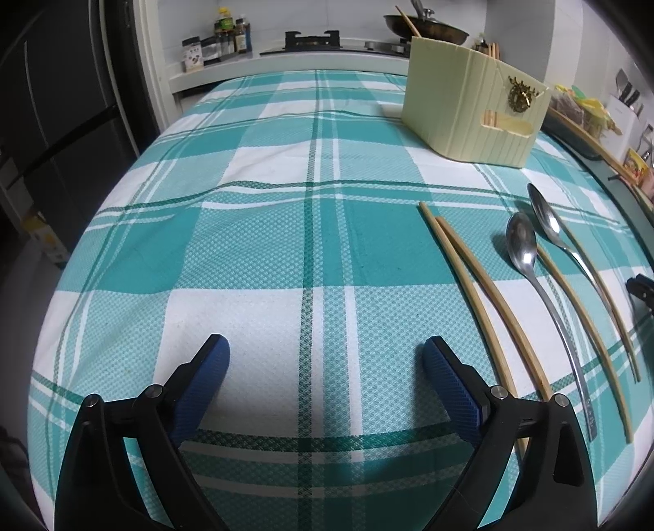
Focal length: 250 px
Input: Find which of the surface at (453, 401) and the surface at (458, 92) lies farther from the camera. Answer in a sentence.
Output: Of the surface at (453, 401) and the surface at (458, 92), the one farther from the camera is the surface at (458, 92).
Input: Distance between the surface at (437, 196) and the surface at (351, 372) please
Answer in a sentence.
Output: The segment joining the surface at (437, 196) and the surface at (351, 372) has a length of 15.5 centimetres.
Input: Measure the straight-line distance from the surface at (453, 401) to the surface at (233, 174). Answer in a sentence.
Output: The actual distance between the surface at (453, 401) and the surface at (233, 174) is close to 22.4 centimetres.
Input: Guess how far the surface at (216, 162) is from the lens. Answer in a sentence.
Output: The range from the camera to the surface at (216, 162) is 21.8 centimetres.
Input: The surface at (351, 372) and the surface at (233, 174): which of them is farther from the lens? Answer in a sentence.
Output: Between the surface at (233, 174) and the surface at (351, 372), the one that lies farther from the camera is the surface at (233, 174).
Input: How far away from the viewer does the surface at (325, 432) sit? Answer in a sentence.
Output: The z-distance from the camera to the surface at (325, 432) is 9.1 centimetres.
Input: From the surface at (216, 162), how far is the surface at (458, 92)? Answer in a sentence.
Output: The Euclidean distance from the surface at (216, 162) to the surface at (458, 92) measures 24.6 centimetres.
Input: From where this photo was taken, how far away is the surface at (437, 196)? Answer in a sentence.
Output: The distance from the camera to the surface at (437, 196) comes out to 18.6 centimetres.
